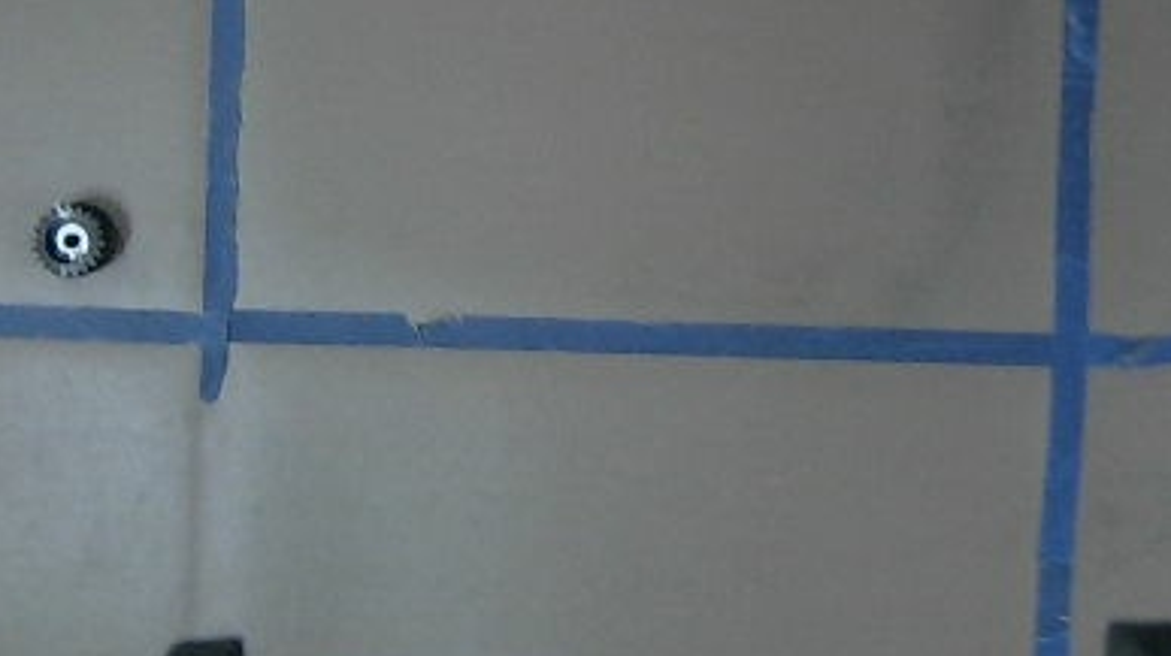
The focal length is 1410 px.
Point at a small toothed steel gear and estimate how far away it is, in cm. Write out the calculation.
Position in the image: (77, 240)
Opposite edges: (34, 238), (119, 238)
Size in the image = 119 - 34 = 85 px
True size: about 2.4 cm
Distance = focal length * true size / size in the image = 1410 * 2.4 / 85 = 39.8 cm
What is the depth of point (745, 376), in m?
0.41
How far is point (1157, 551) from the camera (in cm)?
40.6
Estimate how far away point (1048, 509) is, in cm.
40.6
